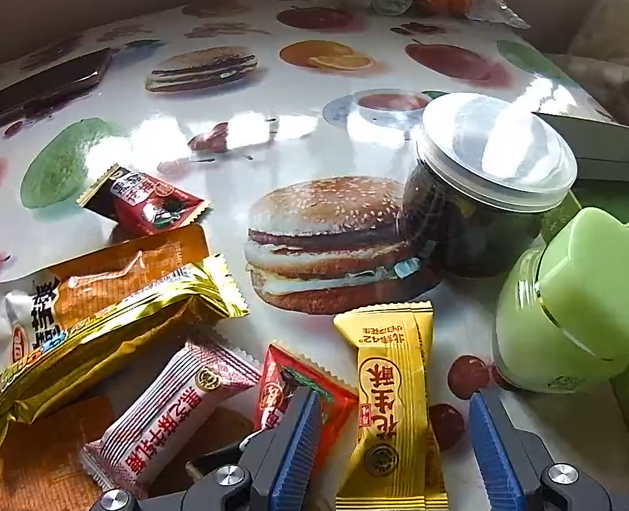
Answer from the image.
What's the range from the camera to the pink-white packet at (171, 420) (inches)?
4.6 inches, roughly.
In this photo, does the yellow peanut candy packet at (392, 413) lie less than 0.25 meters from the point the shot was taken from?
yep
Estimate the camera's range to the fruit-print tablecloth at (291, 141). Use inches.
About 9.2 inches.
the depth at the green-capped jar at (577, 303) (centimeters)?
That's 9.8 centimeters.
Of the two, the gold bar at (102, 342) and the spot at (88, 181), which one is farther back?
The spot at (88, 181) is more distant.
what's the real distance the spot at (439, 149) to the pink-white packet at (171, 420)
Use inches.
The distance is about 5.2 inches.
